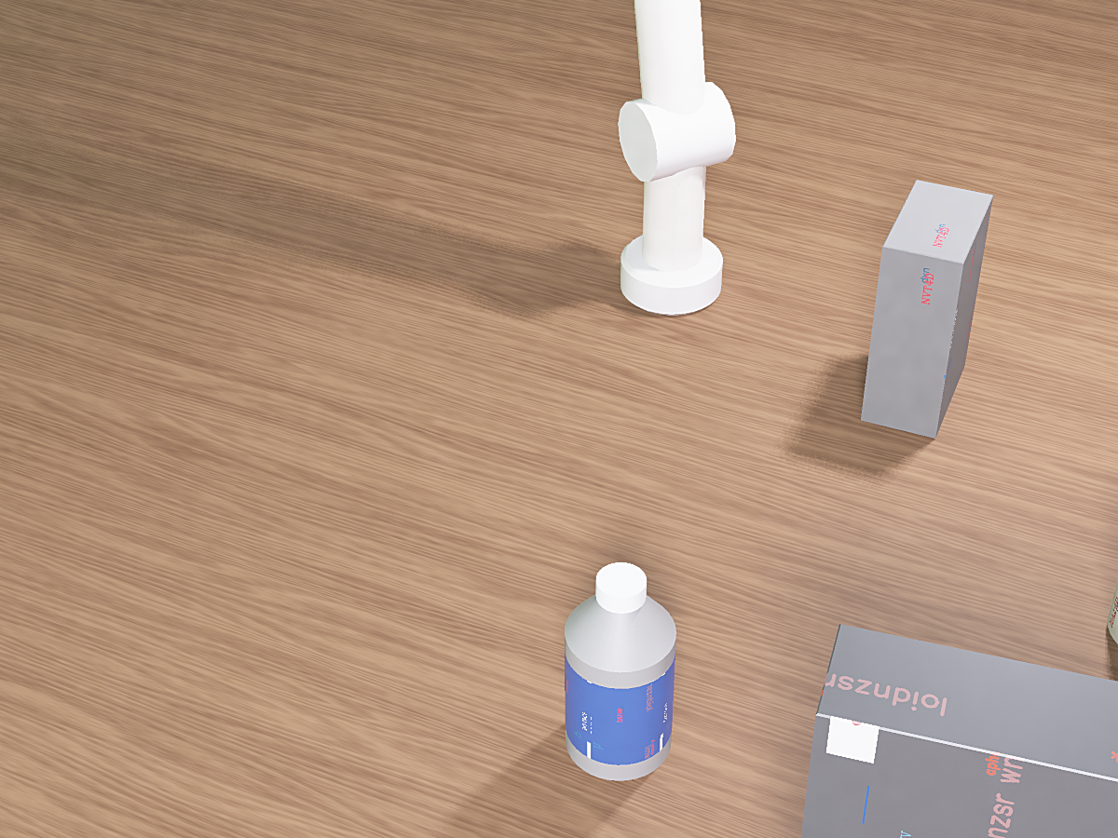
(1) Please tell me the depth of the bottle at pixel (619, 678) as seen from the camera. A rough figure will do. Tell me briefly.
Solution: About 3 feet from the camera.
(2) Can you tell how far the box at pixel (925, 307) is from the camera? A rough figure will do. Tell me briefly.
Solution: Close to 4 feet.
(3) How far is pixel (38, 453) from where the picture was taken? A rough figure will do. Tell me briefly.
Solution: I'd say 5 feet.
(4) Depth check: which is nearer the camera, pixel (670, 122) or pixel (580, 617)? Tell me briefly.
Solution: Pixel (580, 617), I think.
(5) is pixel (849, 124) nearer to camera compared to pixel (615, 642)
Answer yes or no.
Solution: no
